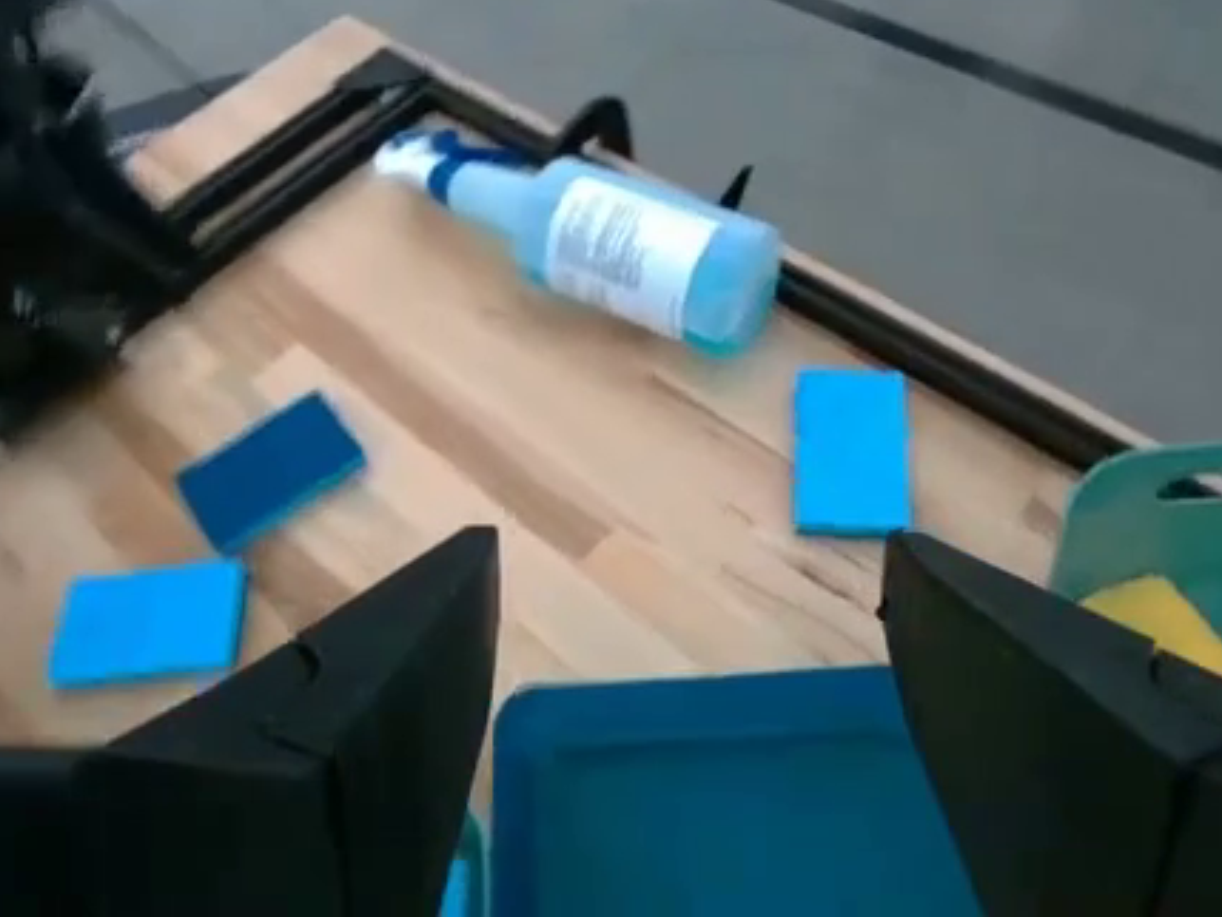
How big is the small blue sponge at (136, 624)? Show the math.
Real size ≈ 10.6 cm
Opposite edges: (58, 634), (240, 613)
Size in pixels = sqrt((240 - 58)^2 + (634 - 613)^2) = 183 px
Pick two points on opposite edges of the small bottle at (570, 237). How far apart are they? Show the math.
Real size ≈ 8.2 cm
Opposite edges: (552, 288), (598, 165)
Size in pixels = sqrt((598 - 552)^2 + (288 - 165)^2) = 131 px
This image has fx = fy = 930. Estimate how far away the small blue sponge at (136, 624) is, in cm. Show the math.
Depth = focal length * real size / size in pixels = 930 * 10.6 / 183 = 53.9 cm
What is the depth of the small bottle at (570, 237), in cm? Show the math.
Depth = focal length * real size / size in pixels = 930 * 8.2 / 131 = 58.2 cm
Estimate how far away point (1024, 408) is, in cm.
54.4
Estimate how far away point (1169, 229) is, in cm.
175.2
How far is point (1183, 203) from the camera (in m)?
1.786
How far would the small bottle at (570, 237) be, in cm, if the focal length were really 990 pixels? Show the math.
Depth = focal length * real size / size in pixels = 990 * 8.2 / 131 = 62.0 cm
